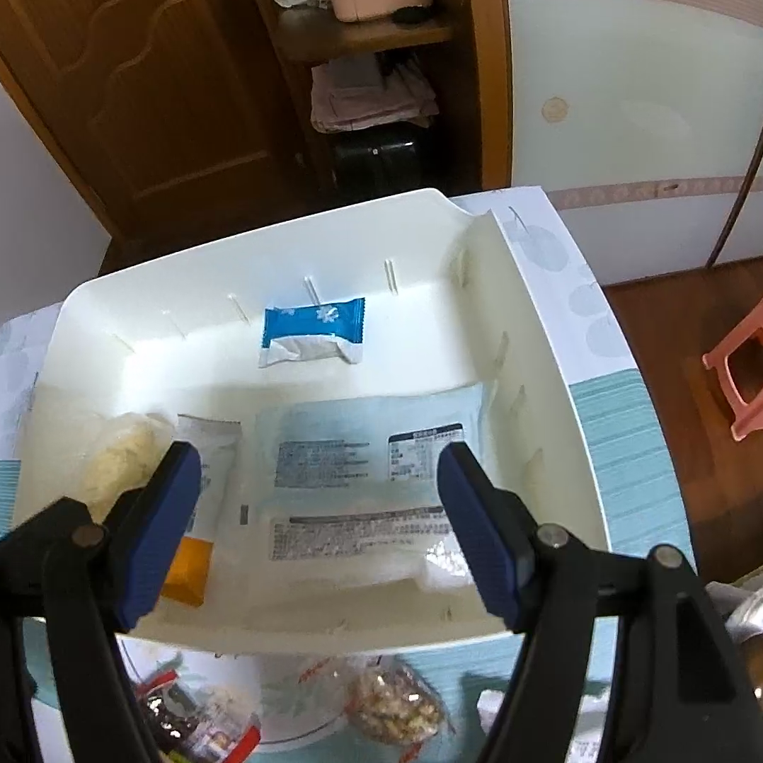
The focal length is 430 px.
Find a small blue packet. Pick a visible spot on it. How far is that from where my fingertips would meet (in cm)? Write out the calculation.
Where the fingertips would meet: pixel (321, 454), depth ≈ 12.9 cm
Small blue packet: pixel (295, 334), depth ≈ 29.9 cm
Forward = object depth - fingertip depth = 29.9 - 12.9 = 17.0 cm
Right of the fingertips ≈ -1.7 cm
Down from the fingertips ≈ -3.7 cm
Distance = √(forward² + right² + down²) = √(17.0² + (-1.7)² + (-3.7)²) = 17.5 cm
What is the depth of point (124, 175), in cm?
135.2
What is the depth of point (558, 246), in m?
0.309
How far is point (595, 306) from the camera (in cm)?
27.2
